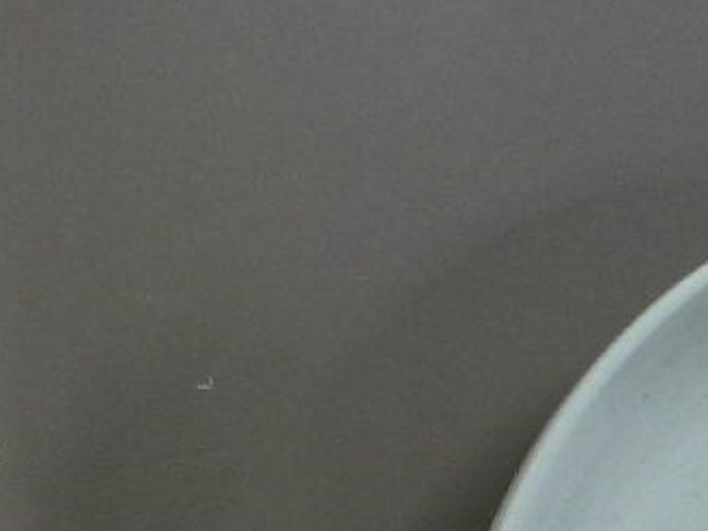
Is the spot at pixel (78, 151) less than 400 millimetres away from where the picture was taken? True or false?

True.

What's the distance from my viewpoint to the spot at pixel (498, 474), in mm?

180 millimetres.

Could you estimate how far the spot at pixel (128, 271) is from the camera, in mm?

163 millimetres.

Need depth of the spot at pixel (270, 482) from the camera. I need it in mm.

167 millimetres.

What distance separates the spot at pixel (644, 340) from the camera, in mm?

174 millimetres.

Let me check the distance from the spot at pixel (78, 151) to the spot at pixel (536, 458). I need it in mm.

90 millimetres.

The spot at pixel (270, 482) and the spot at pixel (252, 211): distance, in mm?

46 millimetres.

